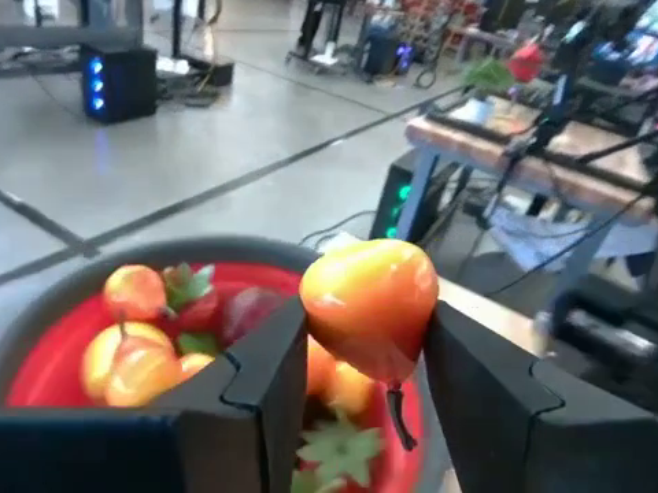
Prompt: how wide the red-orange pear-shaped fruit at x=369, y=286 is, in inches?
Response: about 1.1 inches

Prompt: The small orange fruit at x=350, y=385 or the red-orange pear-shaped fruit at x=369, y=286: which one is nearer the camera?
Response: the red-orange pear-shaped fruit

